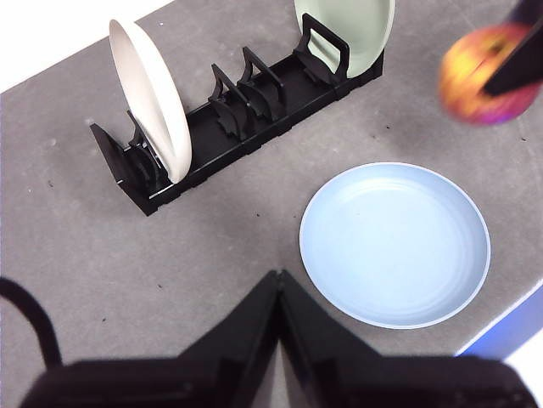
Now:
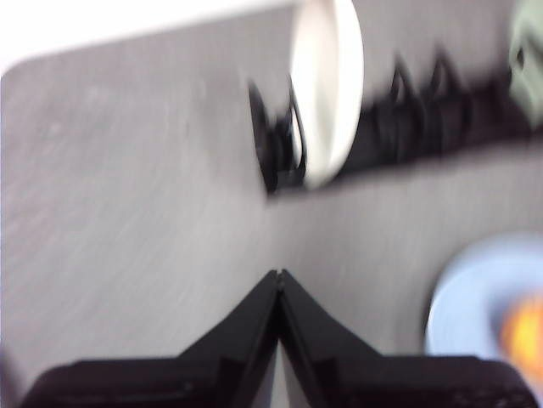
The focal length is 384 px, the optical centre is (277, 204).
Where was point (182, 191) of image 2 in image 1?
[64, 240]
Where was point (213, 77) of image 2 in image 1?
[59, 127]
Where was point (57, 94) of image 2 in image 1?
out of view
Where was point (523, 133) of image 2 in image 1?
[329, 92]
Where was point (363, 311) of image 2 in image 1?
[254, 275]
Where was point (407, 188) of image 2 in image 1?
[260, 165]
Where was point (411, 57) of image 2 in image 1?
[232, 56]
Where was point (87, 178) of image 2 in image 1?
out of view
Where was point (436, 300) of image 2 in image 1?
[301, 243]
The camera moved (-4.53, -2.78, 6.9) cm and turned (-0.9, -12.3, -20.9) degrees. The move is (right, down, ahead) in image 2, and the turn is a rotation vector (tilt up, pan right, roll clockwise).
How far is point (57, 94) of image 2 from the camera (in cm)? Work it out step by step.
Match in image 1: out of view, so can't triangulate
Estimated depth ≈ 66.7 cm
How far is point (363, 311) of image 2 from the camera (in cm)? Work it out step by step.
Match in image 1: (254, 275)
Lens distortion: small
Corrected for the turn = (254, 275) rotated by (0.9, 12.3, 20.9) degrees = (312, 271)
Parallax in x = 312 − 363 = -51 px
Pixels from centre = 312 − 277 = 35 px
Depth = (focal length × move right − pixels from centre × move ahead) / parallax = (384 × (-4.53) − 35 × 6.9) / (-51) = (-1739.52 − 241.5) / (-51) = -1981.02 / (-51) = 38.8 cm
